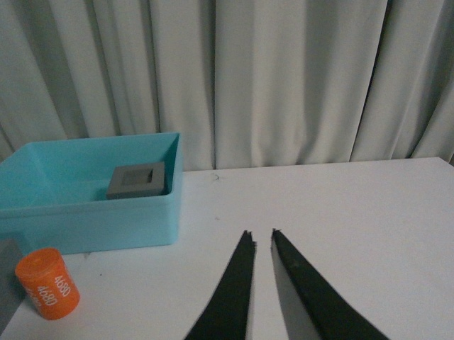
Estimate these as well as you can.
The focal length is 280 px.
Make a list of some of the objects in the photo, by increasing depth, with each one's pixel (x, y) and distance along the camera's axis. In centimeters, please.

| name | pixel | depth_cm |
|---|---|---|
| orange cylindrical container | [43, 273] | 31.7 |
| dark gray block | [12, 292] | 36.0 |
| dark gray block | [136, 180] | 47.7 |
| gray curtain | [244, 83] | 54.3 |

